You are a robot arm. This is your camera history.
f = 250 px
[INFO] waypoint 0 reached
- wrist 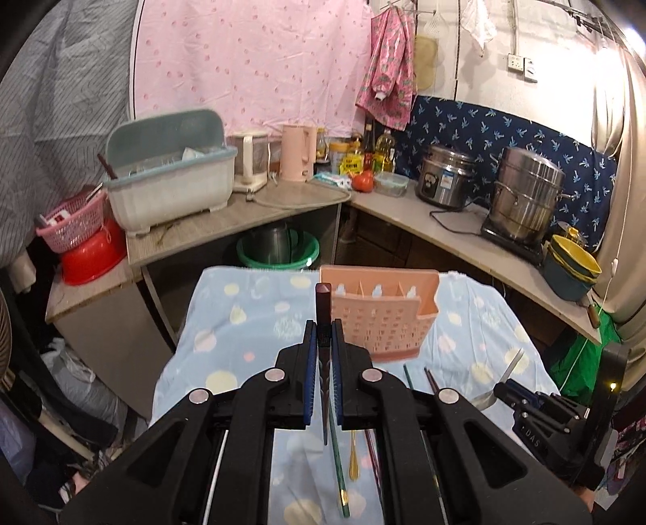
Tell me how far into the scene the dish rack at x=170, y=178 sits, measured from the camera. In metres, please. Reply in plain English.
Depth: 0.534 m.
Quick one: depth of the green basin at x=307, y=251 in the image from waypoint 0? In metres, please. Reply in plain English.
Close to 1.055 m.
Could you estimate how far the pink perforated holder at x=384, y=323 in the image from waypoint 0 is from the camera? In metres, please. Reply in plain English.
Depth: 0.345 m.
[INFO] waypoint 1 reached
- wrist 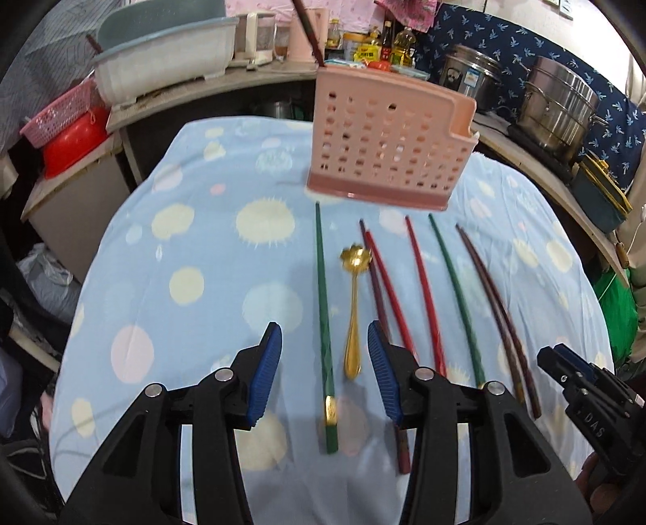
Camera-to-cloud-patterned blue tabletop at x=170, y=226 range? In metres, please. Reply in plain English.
About 0.232 m from the camera.
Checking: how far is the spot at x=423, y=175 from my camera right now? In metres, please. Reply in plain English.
Approximately 0.261 m.
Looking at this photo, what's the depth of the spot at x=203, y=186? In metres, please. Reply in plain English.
Approximately 0.278 m.
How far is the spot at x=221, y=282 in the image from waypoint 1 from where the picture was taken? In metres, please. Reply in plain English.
The spot at x=221, y=282 in the image from waypoint 1 sits about 0.202 m away.
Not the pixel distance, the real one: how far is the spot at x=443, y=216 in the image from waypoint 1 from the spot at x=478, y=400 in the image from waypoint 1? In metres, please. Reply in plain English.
About 0.264 m.
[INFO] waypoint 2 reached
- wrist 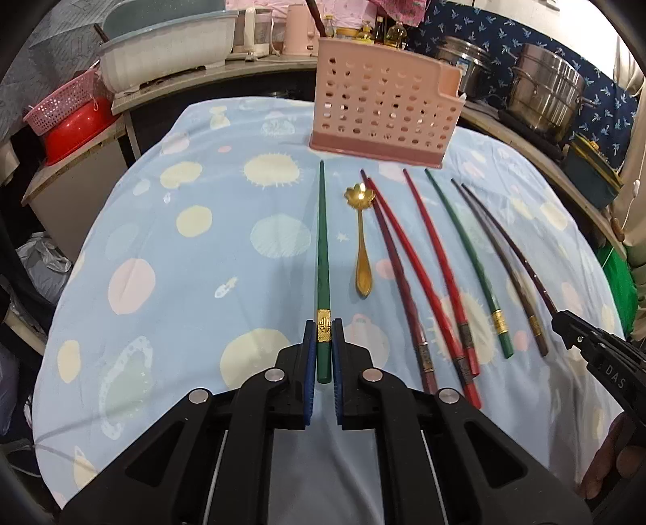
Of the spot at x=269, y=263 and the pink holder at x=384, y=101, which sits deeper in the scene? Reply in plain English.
The pink holder at x=384, y=101, by depth.
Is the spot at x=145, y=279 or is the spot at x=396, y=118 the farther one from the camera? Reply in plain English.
I think the spot at x=396, y=118.
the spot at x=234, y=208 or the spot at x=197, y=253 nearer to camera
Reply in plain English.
The spot at x=197, y=253 is closer to the camera.
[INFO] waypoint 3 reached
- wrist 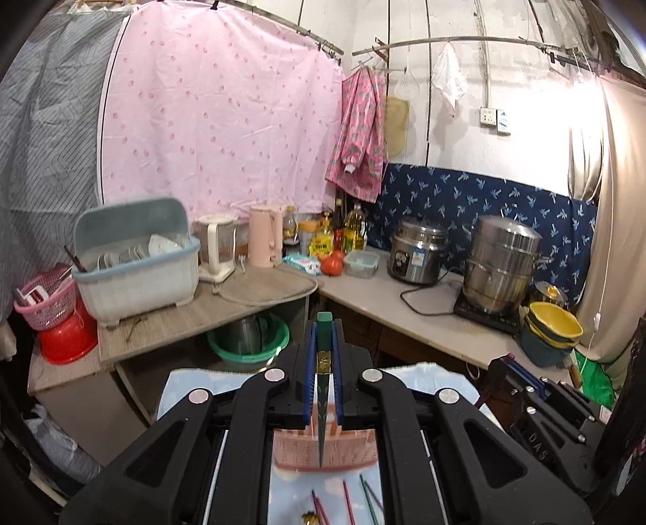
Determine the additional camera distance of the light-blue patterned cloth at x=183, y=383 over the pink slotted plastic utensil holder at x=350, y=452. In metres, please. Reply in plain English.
Depth difference is 0.159 m.
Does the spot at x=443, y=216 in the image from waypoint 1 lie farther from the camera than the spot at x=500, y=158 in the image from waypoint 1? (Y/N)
N
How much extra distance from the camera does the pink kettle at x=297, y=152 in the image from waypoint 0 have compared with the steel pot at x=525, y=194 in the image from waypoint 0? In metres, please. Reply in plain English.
0.325 m, approximately.
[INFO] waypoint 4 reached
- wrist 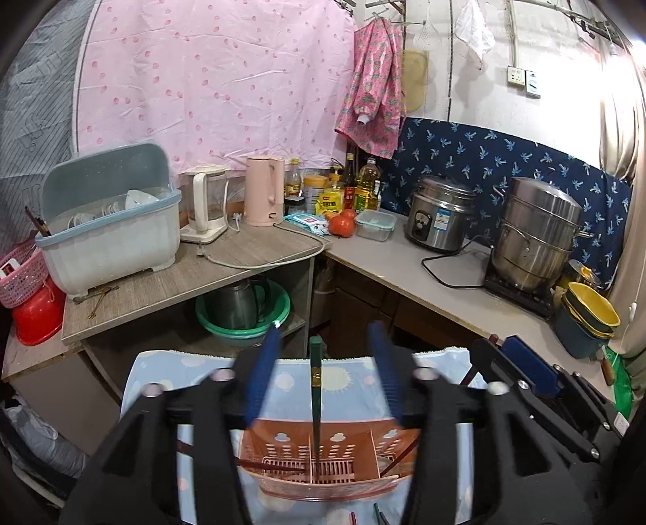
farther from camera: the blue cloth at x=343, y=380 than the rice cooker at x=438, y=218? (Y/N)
N
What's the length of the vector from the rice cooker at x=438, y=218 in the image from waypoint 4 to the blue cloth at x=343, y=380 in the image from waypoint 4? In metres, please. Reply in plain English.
Approximately 0.659 m.
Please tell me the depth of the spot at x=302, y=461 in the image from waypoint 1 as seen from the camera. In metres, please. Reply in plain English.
I'd estimate 0.124 m.
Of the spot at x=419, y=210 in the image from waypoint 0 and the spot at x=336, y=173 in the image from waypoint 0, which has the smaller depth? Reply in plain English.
The spot at x=419, y=210 in the image from waypoint 0, I think.
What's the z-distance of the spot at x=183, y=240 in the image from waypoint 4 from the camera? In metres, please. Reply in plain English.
Around 0.698 m.
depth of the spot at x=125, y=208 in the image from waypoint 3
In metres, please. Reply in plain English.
Maybe 0.563 m.
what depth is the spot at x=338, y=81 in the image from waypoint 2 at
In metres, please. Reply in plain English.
0.224 m from the camera.
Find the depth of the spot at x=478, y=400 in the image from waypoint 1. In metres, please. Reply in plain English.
I'd say 0.064 m.
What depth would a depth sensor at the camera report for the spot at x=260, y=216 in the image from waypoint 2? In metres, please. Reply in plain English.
It's roughly 0.208 m from the lens.
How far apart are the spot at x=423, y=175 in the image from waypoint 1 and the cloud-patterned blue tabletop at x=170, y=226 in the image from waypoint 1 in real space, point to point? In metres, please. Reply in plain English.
About 0.291 m apart.
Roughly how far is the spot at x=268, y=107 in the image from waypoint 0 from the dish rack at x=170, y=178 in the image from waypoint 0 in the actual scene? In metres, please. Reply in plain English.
About 0.585 m.
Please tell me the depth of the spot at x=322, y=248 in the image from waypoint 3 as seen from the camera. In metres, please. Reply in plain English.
The camera is 1.167 m from the spot at x=322, y=248 in the image from waypoint 3.
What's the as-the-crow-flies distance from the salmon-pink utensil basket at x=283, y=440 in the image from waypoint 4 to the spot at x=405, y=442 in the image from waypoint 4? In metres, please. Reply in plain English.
Best guess: 0.149 m.
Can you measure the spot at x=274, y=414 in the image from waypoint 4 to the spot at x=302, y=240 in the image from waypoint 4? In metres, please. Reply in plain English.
Around 0.552 m, point to point.
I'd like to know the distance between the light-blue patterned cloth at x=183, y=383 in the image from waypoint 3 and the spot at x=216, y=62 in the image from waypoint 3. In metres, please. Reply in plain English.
About 1.067 m, straight-line.
